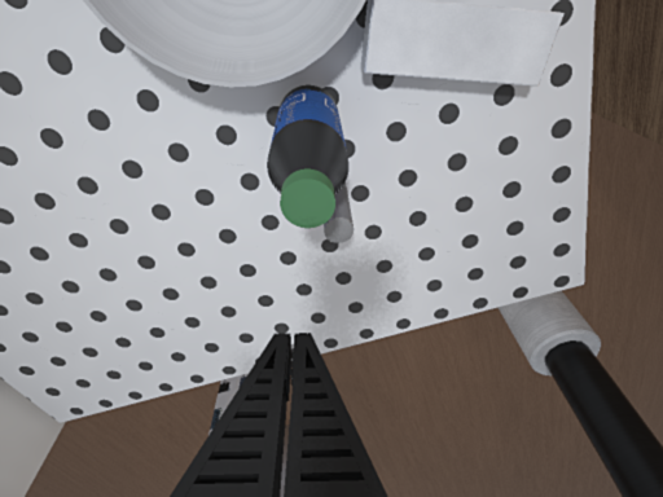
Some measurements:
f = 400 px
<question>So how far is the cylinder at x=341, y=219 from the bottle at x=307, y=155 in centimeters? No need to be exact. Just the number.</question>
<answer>10</answer>
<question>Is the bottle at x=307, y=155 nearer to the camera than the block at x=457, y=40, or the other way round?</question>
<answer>bottle</answer>
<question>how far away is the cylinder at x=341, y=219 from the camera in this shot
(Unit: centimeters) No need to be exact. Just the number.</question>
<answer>32</answer>
